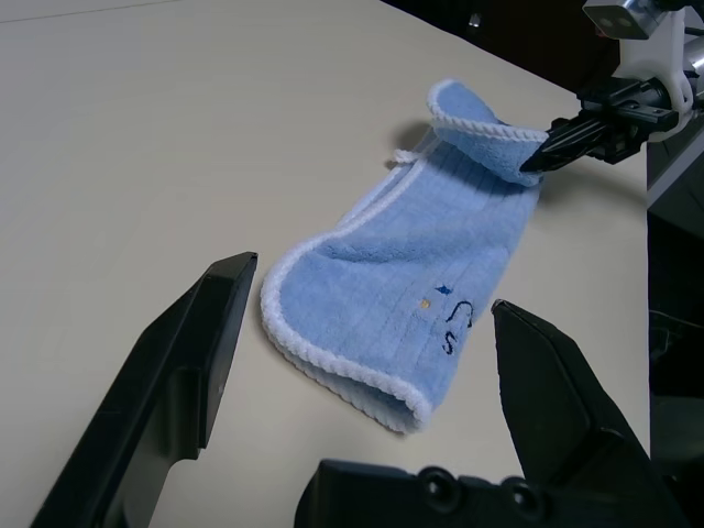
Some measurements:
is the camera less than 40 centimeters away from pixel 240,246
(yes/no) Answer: Yes.
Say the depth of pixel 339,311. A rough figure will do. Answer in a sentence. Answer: Along the camera's viewing axis, pixel 339,311 is 22 centimeters out.
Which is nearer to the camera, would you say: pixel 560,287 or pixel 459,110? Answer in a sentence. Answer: In the depth comparison of pixel 560,287 and pixel 459,110, the closer one is pixel 560,287.
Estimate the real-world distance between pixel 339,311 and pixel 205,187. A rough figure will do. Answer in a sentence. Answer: The vector from pixel 339,311 to pixel 205,187 has a length of 12 centimeters.
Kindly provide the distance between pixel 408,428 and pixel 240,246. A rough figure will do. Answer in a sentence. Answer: Between pixel 408,428 and pixel 240,246, the distance is 13 centimeters.
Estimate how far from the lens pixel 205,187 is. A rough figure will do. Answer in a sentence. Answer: From the viewpoint of this photo, pixel 205,187 is 27 centimeters away.
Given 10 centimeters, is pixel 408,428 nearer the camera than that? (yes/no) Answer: No.
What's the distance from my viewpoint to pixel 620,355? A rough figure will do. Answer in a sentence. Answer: The depth of pixel 620,355 is 25 centimeters.
